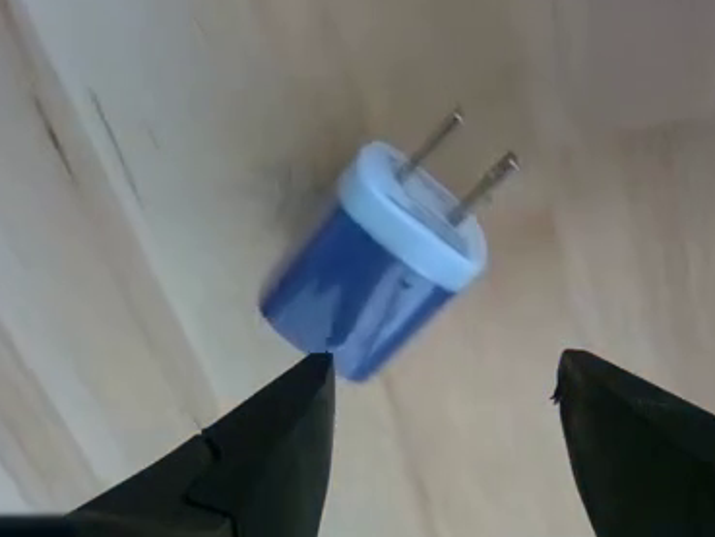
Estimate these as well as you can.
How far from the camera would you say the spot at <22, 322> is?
~6.4 inches.
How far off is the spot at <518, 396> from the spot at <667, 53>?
~3.3 inches.
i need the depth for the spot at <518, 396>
~6.0 inches.
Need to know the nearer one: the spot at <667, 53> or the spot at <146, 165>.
The spot at <667, 53>.
